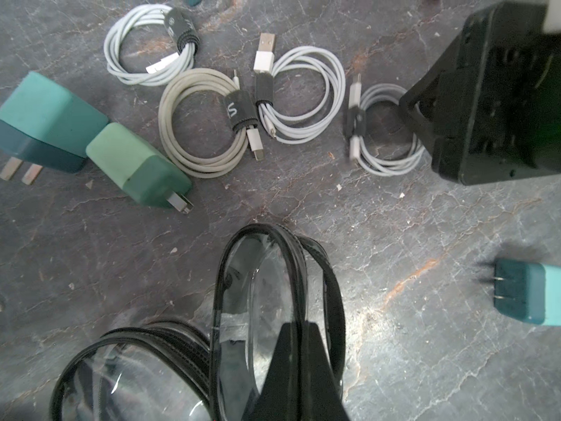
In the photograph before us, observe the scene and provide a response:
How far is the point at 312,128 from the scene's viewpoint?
7.19 inches

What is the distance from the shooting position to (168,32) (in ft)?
0.626

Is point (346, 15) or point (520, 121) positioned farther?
point (346, 15)

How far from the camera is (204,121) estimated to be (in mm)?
188

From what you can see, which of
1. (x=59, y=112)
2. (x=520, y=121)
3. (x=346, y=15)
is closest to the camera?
(x=520, y=121)

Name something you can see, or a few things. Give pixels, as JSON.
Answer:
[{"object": "black-rimmed clear pouch", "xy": [248, 276]}]

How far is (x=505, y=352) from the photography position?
18.2 cm

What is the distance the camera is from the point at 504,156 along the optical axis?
0.103m

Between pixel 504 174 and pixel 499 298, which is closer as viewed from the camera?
pixel 504 174

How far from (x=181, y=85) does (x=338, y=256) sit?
16.6 centimetres

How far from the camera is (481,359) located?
18.1cm

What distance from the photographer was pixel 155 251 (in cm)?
18.1

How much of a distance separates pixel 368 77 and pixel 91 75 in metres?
0.219

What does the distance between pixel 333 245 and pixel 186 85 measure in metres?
0.155

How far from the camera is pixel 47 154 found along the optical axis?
154 millimetres

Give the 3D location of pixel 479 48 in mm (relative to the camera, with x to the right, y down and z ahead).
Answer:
(78, -59, 85)

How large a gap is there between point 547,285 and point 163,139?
29.6 centimetres

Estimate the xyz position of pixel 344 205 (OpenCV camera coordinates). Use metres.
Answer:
(0.052, -0.004, 0.186)
